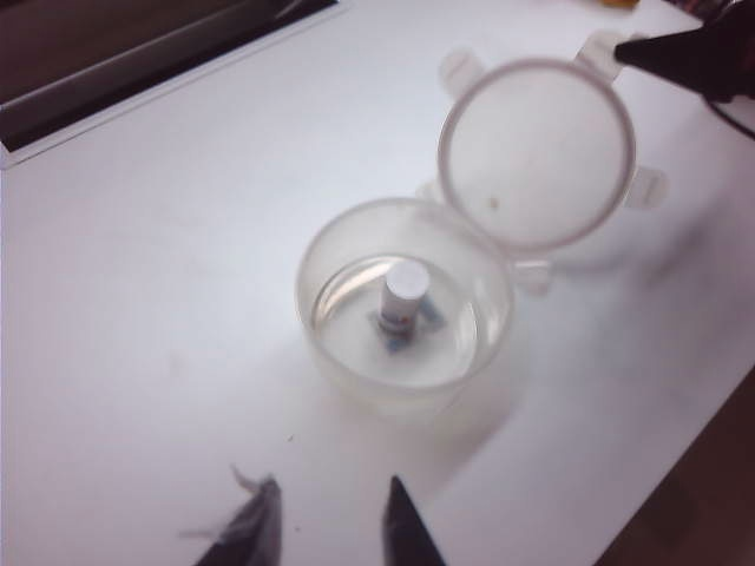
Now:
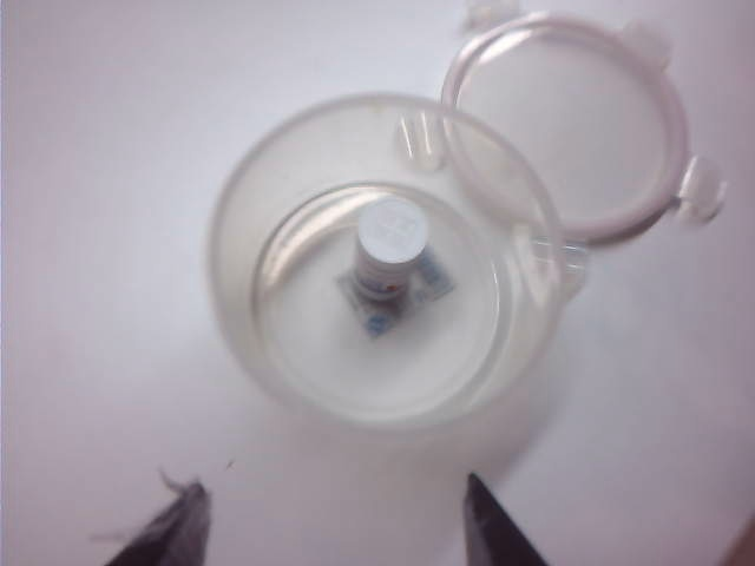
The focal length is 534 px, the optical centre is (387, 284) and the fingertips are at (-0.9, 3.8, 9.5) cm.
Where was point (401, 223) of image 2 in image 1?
[413, 275]
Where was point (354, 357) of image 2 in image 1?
[378, 367]
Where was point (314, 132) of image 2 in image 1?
[361, 218]
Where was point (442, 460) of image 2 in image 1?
[438, 436]
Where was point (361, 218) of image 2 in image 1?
[387, 273]
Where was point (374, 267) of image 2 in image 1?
[395, 302]
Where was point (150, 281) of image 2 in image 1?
[244, 314]
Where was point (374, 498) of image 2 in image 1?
[391, 461]
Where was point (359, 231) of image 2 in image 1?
[386, 280]
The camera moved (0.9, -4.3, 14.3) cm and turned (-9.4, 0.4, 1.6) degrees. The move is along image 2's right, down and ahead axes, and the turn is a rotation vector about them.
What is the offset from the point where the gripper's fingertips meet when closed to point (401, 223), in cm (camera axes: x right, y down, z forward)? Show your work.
In image 1: (413, 275)
Lens distortion: small
With the camera's turn undone = (413, 275) rotated by (9.4, -0.4, -1.6) degrees = (408, 186)
Shift in y = 186 - 223 = -37 px
Pixels from centre = 186 - 284 = -98 px
Depth = (focal length × move down - pixels from centre × move ahead) / shift = (534 × (-4.3) - (-98) × 14.3) / (-37) = (-2296.2 - (-1401.4)) / (-37) = -894.8 / (-37) = 24.2 cm
Right of the camera = (x - centre x) × depth / focal length = (401 - 387) × 24.2 / 534 = 0.6 cm
Down from the camera = (y - centre y) × depth / focal length = (223 - 284) × 24.2 / 534 = -2.8 cm
Offset = (right, down, depth) - fingertips = (0.6, -2.8, 24.2) - (-0.9, 3.8, 9.5) = (1.5, -6.6, 14.7) cm
Between the fingers? no
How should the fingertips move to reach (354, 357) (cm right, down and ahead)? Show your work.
In image 1: (378, 367)
Lens distortion: small
With the camera's turn undone = (378, 367) rotated by (9.4, -0.4, -1.6) degrees = (375, 279)
Shift in y = 279 - 357 = -78 px
Pixels from centre = 279 - 284 = -5 px
Depth = (focal length × move down - pixels from centre × move ahead) / shift = (534 × (-4.3) - (-5) × 14.3) / (-78) = (-2296.2 - (-71.5)) / (-78) = -2224.7 / (-78) = 28.5 cm
Right of the camera = (x - centre x) × depth / focal length = (354 - 387) × 28.5 / 534 = -1.8 cm
Down from the camera = (y - centre y) × depth / focal length = (357 - 284) × 28.5 / 534 = 3.9 cm
Offset = (right, down, depth) - fingertips = (-1.8, 3.9, 28.5) - (-0.9, 3.8, 9.5) = (-0.9, 0.1, 19.0) cm
Between the fingers? no
